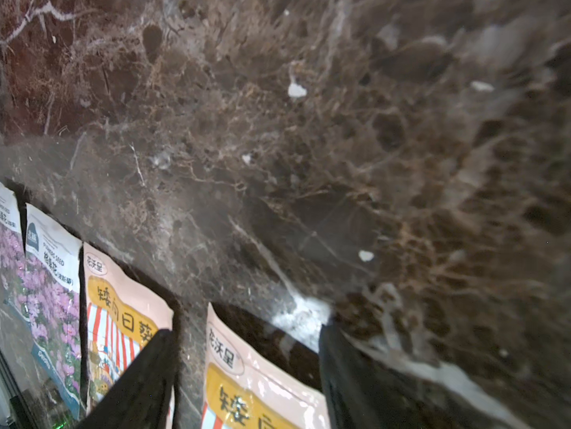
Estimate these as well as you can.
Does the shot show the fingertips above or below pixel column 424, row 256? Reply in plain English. The fingertips appear below pixel column 424, row 256 in the shot.
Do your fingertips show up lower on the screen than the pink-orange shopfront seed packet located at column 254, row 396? No.
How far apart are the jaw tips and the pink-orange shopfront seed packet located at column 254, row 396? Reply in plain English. About 34 millimeters.
